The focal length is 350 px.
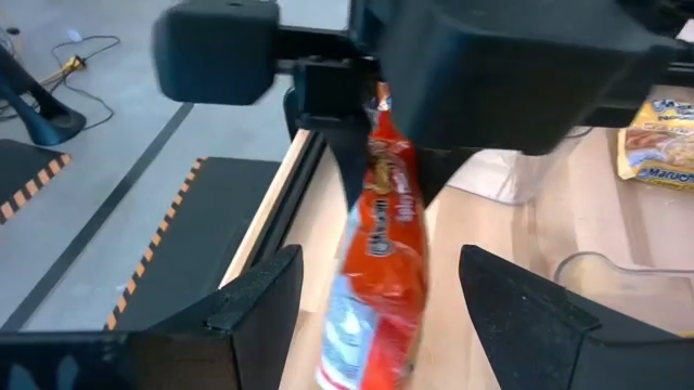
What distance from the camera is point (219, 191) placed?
4.840ft

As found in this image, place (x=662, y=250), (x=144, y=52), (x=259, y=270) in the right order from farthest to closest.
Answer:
(x=144, y=52) → (x=662, y=250) → (x=259, y=270)

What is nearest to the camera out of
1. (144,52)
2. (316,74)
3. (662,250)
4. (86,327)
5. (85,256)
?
(316,74)

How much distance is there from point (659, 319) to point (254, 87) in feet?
1.173

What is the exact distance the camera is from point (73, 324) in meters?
1.187

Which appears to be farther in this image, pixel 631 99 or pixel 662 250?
pixel 662 250

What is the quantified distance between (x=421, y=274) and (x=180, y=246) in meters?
1.382

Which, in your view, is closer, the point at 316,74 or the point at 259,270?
the point at 259,270

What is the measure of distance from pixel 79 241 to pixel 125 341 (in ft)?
5.635

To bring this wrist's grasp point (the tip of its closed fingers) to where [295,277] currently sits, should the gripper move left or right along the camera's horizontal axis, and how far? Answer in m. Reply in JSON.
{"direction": "left", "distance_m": 0.025}

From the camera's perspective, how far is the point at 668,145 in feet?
1.140

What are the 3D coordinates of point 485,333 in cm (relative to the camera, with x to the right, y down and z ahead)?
(3.5, 3.5, 9.0)

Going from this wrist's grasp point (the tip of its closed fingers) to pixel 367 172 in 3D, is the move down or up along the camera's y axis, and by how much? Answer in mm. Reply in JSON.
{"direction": "up", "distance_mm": 31}

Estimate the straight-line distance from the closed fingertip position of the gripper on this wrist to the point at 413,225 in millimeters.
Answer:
38

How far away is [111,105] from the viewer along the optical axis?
187.8cm

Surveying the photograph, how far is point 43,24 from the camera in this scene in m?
2.425

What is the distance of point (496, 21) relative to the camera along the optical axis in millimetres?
67

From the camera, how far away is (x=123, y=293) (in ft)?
4.078

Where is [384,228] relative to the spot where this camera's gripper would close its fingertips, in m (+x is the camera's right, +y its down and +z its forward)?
(0.004, -0.007, 0.031)

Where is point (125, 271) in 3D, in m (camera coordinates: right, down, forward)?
(-0.837, 0.273, 1.296)

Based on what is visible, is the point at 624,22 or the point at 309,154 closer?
the point at 624,22

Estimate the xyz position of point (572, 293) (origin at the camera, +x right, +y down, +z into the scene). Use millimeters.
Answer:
(46, 20, 73)

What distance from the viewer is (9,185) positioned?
156.4 centimetres

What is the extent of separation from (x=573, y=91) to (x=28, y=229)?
1933 mm

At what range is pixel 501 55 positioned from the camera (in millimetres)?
69

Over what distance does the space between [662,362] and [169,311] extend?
1.352 metres

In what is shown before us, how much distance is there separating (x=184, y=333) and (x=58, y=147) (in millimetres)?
2192
